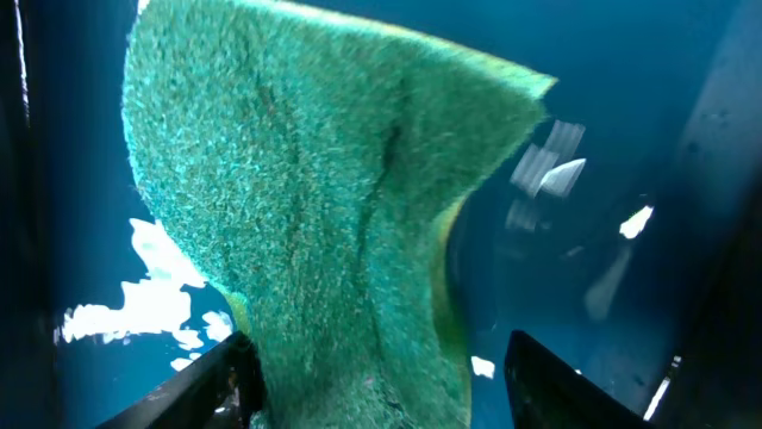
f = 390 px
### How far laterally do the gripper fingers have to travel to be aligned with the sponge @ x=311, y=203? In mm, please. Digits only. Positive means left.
12

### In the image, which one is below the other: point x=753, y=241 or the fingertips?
the fingertips

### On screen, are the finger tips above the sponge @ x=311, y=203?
no

